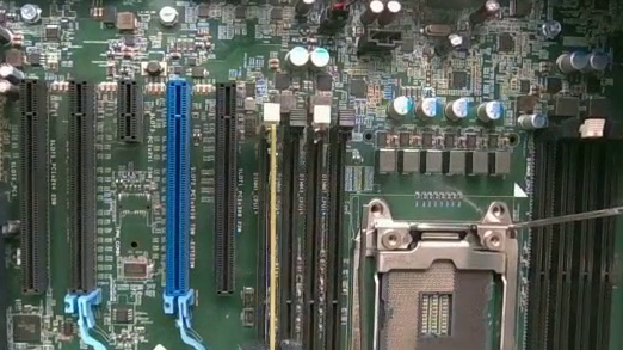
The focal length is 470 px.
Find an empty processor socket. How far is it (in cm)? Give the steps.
Pixel: (439, 305)
Edge pixels: (376, 308), (514, 312)
Apparent size = √((514 − 376)² + (312 − 308)²) = 138 px
True size ≈ 6.5 cm
Depth = focal length × true size ÷ apparent size = 470 × 6.5 ÷ 138 = 22.1 cm
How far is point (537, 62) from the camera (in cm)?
21.1
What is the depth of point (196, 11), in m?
0.203
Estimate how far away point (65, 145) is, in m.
0.203
